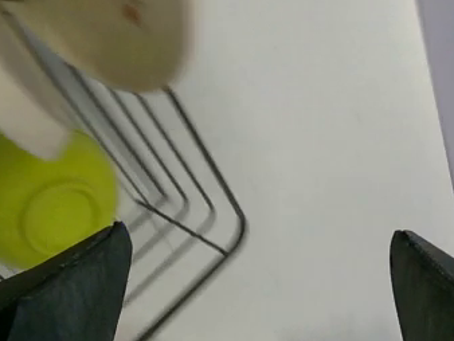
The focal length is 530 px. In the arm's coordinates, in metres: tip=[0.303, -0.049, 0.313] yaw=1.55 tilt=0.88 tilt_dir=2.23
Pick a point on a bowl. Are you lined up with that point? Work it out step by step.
Bowl: pixel (23, 206)
Where the gripper would land if lowered straight down: (66, 132)
Offset right in the picture ≈ -0.002 m
Offset up in the picture ≈ -0.069 m
Picture right, in the arm's axes = (cos(yaw), sin(yaw)) = (cos(1.55), sin(1.55)) = (0.021, 1.000)
Picture up, in the arm's axes = (-sin(yaw), cos(yaw)) = (-1.000, 0.021)
Move = offset right × picture right + offset up × picture up = -0.002 × (0.021, 1.000) + (-0.069) × (-1.000, 0.021) = (0.069, -0.003) m
Target = tip + move = (0.303, -0.049) + (0.069, -0.003) = (0.372, -0.052) m
Length of the move = √(0.069² + (-0.003)²) = 0.069 m
Lined up (within 0.02 m)? 0.069 ≥ 0.02, so no
